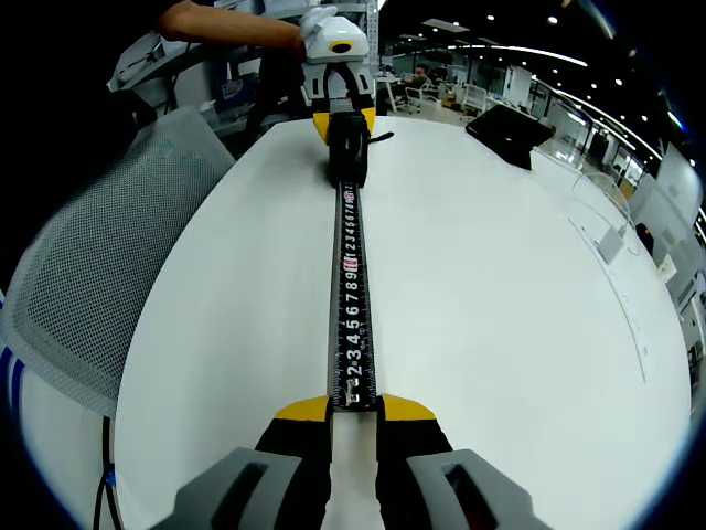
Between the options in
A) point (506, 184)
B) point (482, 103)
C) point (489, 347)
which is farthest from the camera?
point (482, 103)

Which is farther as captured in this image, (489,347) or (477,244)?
(477,244)

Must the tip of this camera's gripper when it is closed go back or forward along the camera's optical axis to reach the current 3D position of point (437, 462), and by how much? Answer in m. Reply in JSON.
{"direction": "back", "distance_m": 0.076}

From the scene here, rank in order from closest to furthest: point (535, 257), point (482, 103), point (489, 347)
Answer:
point (489, 347) < point (535, 257) < point (482, 103)

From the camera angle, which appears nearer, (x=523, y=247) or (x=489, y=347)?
(x=489, y=347)

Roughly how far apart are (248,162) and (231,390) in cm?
35.6

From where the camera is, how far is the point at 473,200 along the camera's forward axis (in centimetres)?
25.8

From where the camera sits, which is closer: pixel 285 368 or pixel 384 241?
pixel 285 368

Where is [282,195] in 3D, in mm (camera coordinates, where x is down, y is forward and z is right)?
(-102, 254, -85)

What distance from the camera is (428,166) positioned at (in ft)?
1.02

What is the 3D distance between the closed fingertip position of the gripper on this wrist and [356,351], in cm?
2.2

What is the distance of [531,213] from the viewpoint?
25.6 cm

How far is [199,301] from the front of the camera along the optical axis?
164 millimetres

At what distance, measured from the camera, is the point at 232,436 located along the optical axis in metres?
0.11

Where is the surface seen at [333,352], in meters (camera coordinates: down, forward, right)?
(0.041, 0.131, -0.012)

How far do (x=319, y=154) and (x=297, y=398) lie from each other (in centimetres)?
34.6

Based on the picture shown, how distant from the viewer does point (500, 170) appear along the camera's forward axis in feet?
1.11

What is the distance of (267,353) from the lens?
5.60 inches

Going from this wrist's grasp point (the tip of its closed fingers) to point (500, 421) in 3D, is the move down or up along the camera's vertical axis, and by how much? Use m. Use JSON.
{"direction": "down", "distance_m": 0.030}

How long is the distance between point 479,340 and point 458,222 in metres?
0.13

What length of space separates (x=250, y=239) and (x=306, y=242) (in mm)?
58

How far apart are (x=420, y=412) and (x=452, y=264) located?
0.459ft

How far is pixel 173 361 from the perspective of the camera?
0.13 meters

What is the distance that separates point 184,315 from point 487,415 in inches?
9.37

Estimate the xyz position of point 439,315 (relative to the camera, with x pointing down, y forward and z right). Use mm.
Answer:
(24, 162, 61)

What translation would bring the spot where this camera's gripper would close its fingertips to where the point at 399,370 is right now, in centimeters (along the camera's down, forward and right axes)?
(-0.6, 1.2, 2.4)

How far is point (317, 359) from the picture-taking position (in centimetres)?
14.2
